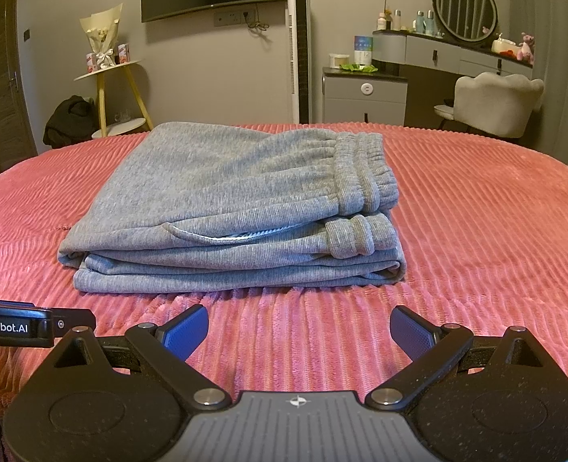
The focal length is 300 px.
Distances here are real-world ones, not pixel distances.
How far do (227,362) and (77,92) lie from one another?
2.480m

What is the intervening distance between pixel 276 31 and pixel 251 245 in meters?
1.843

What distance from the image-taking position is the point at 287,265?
261mm

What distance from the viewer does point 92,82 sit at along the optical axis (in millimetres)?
1708

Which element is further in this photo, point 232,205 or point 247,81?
point 247,81

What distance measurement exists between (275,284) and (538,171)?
22.62 inches

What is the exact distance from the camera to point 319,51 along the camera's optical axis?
157.0 centimetres

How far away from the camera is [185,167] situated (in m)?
0.376

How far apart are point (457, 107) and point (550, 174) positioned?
945 mm

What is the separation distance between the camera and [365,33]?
1459 mm

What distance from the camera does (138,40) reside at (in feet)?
5.332

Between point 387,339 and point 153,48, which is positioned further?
point 153,48

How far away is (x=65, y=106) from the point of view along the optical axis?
5.192ft

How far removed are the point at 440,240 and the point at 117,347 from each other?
0.319 metres

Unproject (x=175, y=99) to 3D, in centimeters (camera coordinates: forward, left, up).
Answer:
(186.7, 75.9, 91.4)

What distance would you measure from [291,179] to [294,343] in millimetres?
151

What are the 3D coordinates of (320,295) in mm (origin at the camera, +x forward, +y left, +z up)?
(261, -32, -56)

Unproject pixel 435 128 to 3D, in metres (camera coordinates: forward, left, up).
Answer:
(1.426, -0.814, 0.565)

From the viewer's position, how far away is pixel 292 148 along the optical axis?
14.13 inches

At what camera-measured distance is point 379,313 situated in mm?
237

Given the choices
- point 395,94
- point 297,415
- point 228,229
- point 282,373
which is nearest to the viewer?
point 297,415

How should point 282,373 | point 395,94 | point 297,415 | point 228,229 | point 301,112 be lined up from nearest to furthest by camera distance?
point 297,415
point 282,373
point 228,229
point 395,94
point 301,112

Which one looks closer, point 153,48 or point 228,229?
point 228,229
